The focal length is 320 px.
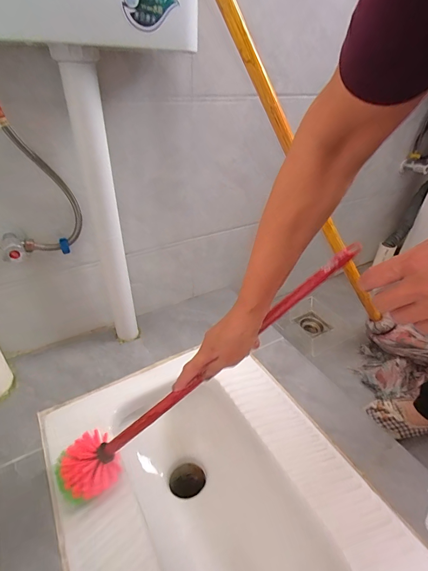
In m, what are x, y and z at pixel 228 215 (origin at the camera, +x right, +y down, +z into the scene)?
(0.036, -0.177, 0.796)

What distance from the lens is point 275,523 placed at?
0.583 meters

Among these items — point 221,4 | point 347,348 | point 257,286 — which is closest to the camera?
point 257,286

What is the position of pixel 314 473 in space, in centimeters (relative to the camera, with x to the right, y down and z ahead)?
(16.2, 30.3, 50.8)

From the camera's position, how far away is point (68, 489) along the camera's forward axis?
0.436m

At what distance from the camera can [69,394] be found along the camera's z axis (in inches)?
23.93

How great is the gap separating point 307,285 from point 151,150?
41.3 centimetres

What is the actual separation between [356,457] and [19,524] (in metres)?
0.518

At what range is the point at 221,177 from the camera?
728mm

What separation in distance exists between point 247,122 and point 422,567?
31.84 inches

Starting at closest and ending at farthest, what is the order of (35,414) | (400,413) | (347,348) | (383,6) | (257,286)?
(383,6), (257,286), (35,414), (400,413), (347,348)

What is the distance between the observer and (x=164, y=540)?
1.792 ft

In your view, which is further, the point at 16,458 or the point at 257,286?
the point at 16,458

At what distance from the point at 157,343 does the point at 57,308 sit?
232mm

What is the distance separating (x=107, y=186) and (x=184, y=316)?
363 mm

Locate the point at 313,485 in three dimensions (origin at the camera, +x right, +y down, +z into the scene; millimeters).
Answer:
(155, 313, 493)

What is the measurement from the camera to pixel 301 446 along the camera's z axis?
0.545 m

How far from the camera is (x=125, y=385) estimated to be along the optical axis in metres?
0.634

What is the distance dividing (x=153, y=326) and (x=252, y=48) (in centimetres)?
60.3

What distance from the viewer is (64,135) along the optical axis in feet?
1.673

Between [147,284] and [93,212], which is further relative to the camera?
[147,284]

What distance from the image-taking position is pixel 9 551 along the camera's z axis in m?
0.414

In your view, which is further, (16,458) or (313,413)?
(313,413)
